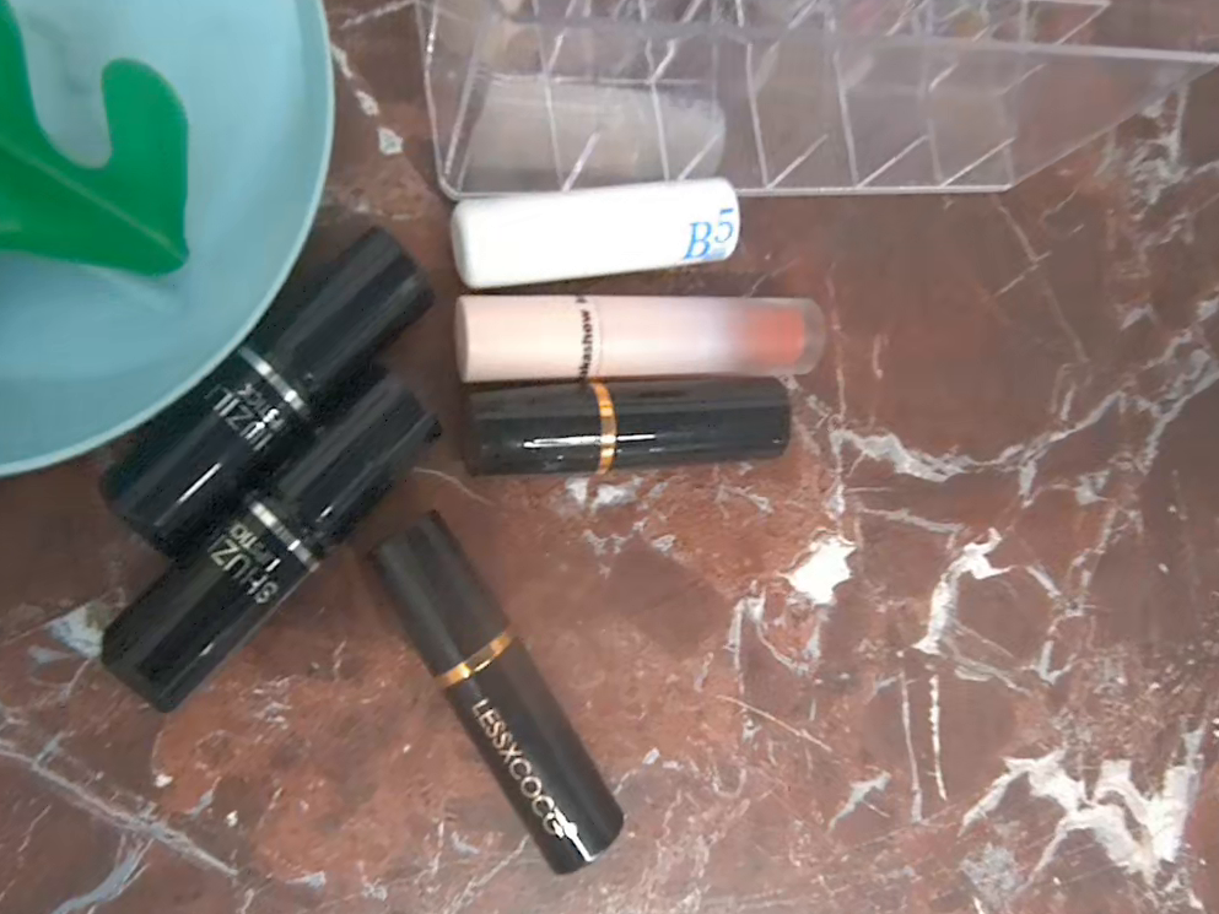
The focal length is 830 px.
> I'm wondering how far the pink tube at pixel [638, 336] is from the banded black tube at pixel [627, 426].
2.1 cm
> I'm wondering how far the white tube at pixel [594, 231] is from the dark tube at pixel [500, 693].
10.1 cm
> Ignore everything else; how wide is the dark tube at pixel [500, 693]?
1.9 cm
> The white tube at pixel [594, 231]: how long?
7.1 cm
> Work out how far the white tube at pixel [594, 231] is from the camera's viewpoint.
19.3 cm
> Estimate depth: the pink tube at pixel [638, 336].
19.4 cm
